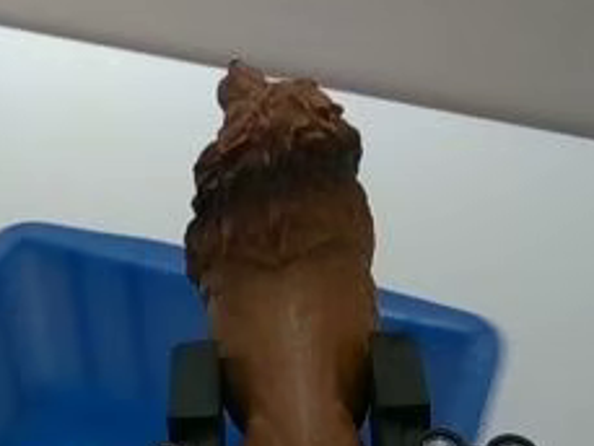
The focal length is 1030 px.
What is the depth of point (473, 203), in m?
0.494
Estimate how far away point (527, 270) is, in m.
0.450
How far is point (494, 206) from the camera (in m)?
0.493
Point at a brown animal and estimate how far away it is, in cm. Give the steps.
Position in the image: (278, 239)
Edges: (211, 321), (374, 321)
Size in pixels = 374 - 211 = 163 px
True size ≈ 2.7 cm
Depth = focal length * true size / size in pixels = 1030 * 2.7 / 163 = 17.1 cm
